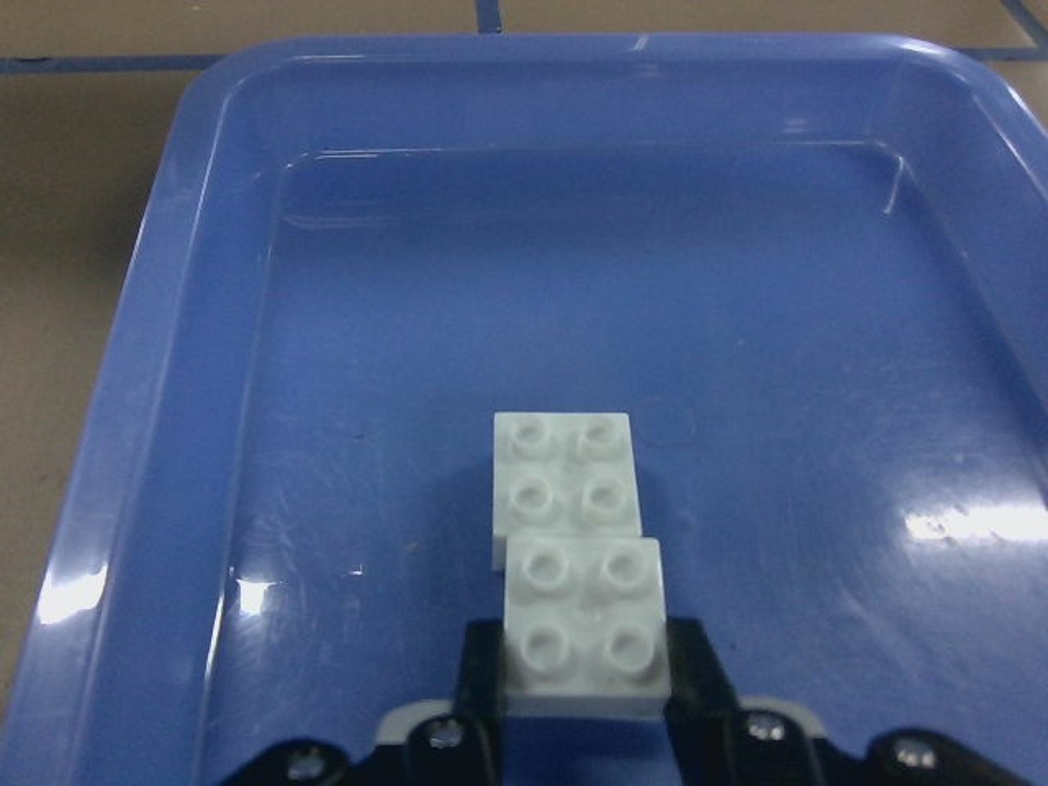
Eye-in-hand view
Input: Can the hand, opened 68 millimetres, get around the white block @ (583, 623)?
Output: Yes.
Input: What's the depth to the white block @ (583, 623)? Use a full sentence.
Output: From the lens, the white block @ (583, 623) is about 148 millimetres away.
